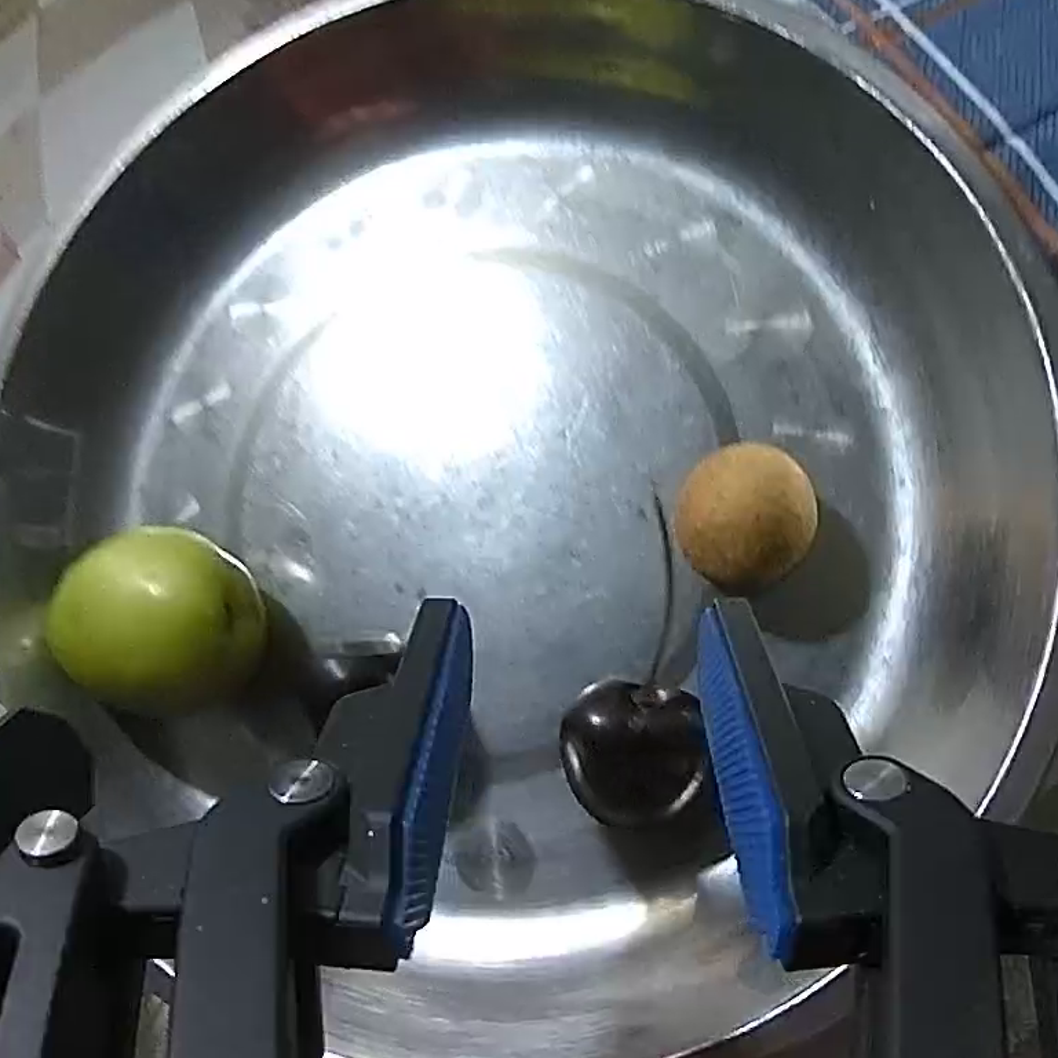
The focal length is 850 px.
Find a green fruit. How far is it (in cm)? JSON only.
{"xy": [156, 617], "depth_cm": 14.1}
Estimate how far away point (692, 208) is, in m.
0.182
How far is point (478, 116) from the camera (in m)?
0.194
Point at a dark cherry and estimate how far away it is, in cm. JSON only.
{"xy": [630, 748], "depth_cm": 13.3}
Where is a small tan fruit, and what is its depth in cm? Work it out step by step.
Position in the image: (745, 517)
Endpoints: (680, 549), (813, 482)
Size in the image = sqrt((813 - 680)**2 + (549 - 482)**2) = 149 px
Real size ~ 2.6 cm
Distance = focal length * real size / size in the image = 850 * 2.6 / 149 = 14.8 cm
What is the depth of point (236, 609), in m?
0.149
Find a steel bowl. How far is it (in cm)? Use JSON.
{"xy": [1021, 342], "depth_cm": 13.2}
